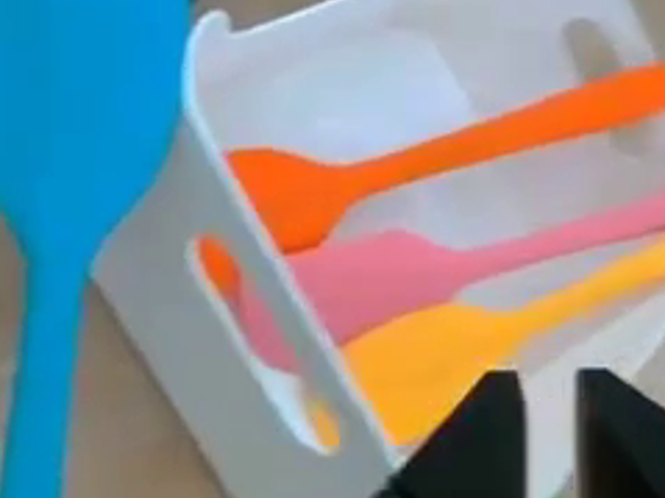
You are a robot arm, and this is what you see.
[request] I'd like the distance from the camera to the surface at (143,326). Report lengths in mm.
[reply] 228 millimeters
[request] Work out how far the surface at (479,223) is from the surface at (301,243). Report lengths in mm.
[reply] 83 millimeters
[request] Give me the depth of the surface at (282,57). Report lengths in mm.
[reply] 283 millimeters
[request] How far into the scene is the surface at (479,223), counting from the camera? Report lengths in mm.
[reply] 316 millimeters
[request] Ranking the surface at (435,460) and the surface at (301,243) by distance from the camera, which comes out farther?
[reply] the surface at (301,243)
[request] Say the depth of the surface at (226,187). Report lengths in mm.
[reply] 176 millimeters
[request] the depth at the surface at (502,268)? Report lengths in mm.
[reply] 276 millimeters
